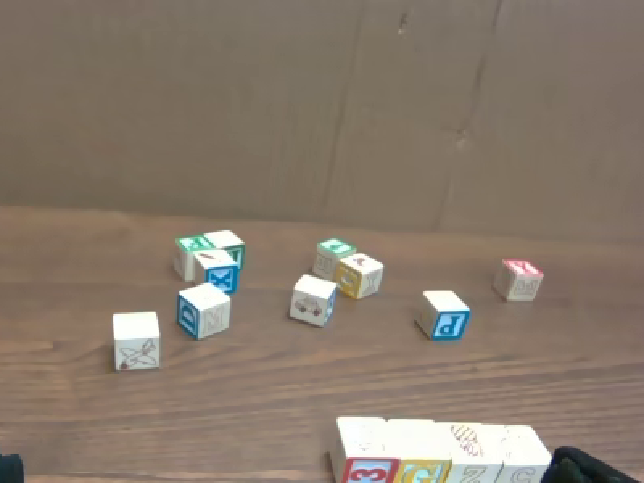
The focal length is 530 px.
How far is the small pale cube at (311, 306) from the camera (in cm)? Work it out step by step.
Actual size ≈ 3.7 cm
Edges: (307, 321), (319, 279)
Size in pixels = √((319 − 307)² + (321 − 279)²) = 44 px
Depth = focal length × actual size ÷ size in pixels = 530 × 3.7 ÷ 44 = 44.6 cm
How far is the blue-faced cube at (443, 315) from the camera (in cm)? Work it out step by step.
Actual size ≈ 4.2 cm
Edges: (417, 315), (469, 315)
Size in pixels = 469 − 417 = 52 px
Depth = focal length × actual size ÷ size in pixels = 530 × 4.2 ÷ 52 = 42.8 cm
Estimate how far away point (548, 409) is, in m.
0.383
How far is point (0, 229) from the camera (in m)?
0.541
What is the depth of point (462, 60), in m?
0.554
